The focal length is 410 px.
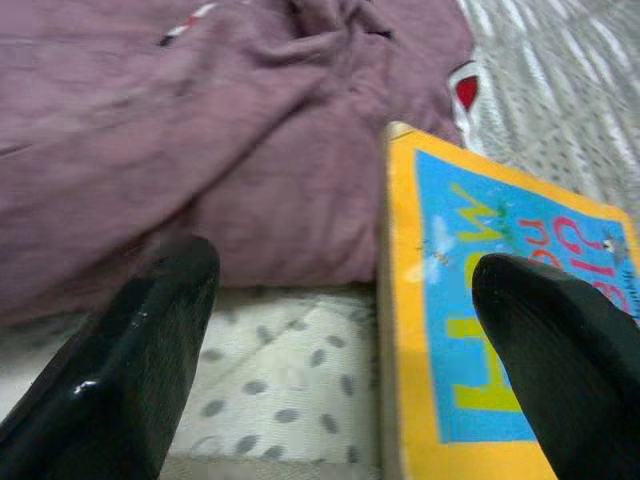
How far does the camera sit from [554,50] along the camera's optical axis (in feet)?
1.330

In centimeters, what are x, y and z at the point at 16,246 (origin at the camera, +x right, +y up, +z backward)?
(-7.3, -0.2, -9.5)

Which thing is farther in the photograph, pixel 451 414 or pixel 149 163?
pixel 451 414

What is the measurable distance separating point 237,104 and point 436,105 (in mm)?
144

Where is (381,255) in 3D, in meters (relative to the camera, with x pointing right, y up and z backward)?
(0.024, -0.007, -0.172)

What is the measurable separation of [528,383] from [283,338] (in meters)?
0.103

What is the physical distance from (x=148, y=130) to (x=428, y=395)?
13.3 centimetres

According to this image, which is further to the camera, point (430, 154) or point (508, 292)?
point (430, 154)

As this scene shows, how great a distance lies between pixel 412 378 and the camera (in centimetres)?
15.6

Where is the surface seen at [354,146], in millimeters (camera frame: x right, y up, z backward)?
(13, 38, -168)

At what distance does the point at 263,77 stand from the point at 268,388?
0.112 metres

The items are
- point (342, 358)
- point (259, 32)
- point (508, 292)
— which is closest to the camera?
point (508, 292)

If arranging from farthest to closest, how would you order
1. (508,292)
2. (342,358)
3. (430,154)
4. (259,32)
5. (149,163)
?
(430,154), (342,358), (259,32), (149,163), (508,292)

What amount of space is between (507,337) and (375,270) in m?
0.090

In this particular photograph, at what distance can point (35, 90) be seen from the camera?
10.3 cm

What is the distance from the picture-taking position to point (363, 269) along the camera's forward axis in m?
0.173

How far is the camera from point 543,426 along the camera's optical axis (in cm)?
7.6

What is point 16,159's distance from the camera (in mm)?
93

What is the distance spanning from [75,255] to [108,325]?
0.052 m

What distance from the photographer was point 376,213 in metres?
0.170

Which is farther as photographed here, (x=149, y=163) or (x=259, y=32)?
(x=259, y=32)

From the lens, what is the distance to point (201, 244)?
9.5cm

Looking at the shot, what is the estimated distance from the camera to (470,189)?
0.674 feet
